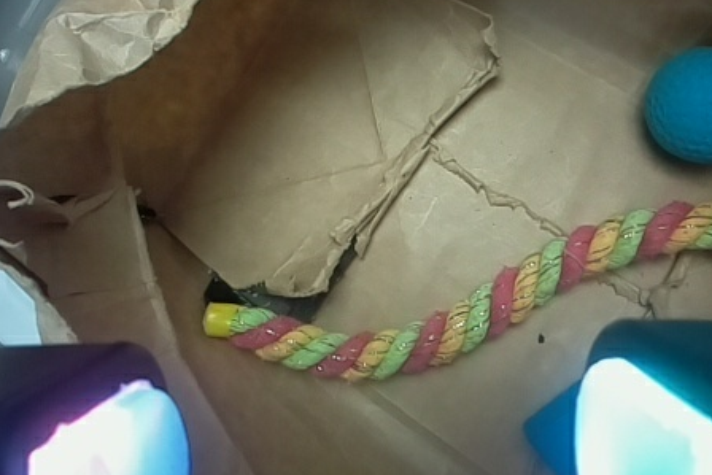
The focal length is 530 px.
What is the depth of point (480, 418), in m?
0.197
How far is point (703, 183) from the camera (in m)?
0.189
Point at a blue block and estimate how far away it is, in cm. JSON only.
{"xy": [549, 432], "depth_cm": 17.5}
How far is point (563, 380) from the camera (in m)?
0.193
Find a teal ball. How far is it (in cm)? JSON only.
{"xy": [708, 104], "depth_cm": 16.3}
